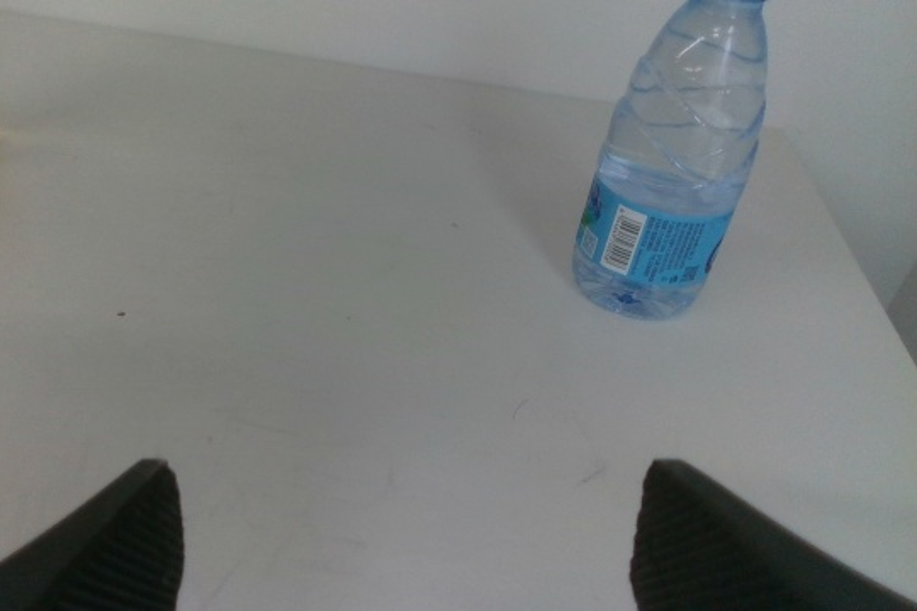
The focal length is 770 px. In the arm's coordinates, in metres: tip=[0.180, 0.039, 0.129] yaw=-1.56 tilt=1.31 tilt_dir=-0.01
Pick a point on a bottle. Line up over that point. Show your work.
Bottle: pixel (681, 145)
Where the gripper would land: below the image
Error right in the image ≈ 0.125 m
Error up in the image ≈ 0.225 m
Image right, in the arm's axes = (cos(yaw), sin(yaw)) = (cos(-1.56), sin(-1.56)) = (0.011, -1.000)
Image up, in the arm's axes = (-sin(yaw), cos(yaw)) = (1.000, 0.011)
Move = error right × image right + error up × image up = 0.125 × (0.011, -1.000) + 0.225 × (1.000, 0.011) = (0.226, -0.123) m
New position = tip + move = (0.180, 0.039) + (0.226, -0.123) = (0.406, -0.084) m
Length of the move = √(0.226² + (-0.123)²) = 0.257 m
Lined up before moving (within 0.02 m)? 0.257 ≥ 0.02, so no
